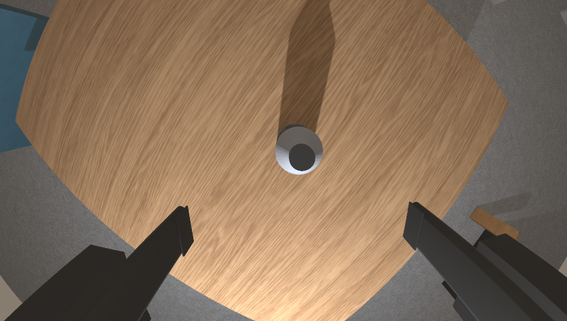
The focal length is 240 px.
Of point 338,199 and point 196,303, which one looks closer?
point 338,199

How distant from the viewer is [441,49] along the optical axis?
1.258ft

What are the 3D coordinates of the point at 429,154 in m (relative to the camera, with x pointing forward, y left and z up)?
(0.428, -0.301, 0.013)

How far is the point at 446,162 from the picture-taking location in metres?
0.432

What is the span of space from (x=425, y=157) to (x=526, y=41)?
6.359 ft

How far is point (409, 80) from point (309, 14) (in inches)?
8.88

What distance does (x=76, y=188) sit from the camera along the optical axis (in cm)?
44.0

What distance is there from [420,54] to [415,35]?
4.1 centimetres

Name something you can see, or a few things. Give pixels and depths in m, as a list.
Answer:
- bottle (299,152): 0.267 m

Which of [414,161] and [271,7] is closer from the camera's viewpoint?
[271,7]

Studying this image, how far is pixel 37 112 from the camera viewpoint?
396mm

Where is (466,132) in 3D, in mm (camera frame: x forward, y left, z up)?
(419, -405, 63)

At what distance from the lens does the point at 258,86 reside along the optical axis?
402 mm

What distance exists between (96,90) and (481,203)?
6.637 feet

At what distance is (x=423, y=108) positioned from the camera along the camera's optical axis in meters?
0.409

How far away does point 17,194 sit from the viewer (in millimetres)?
1217

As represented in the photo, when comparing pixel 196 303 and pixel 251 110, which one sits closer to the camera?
pixel 251 110

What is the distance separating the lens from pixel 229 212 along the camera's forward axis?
1.473 feet
